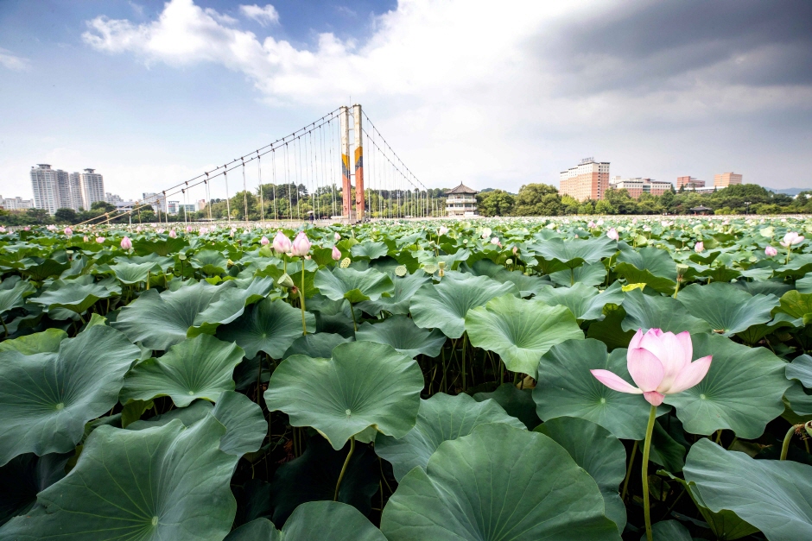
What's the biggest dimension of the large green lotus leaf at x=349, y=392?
about 0.389 m
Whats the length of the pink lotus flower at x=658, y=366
about 0.208 m
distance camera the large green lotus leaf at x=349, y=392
about 1.177 m
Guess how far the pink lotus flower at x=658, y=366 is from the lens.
about 0.817 m
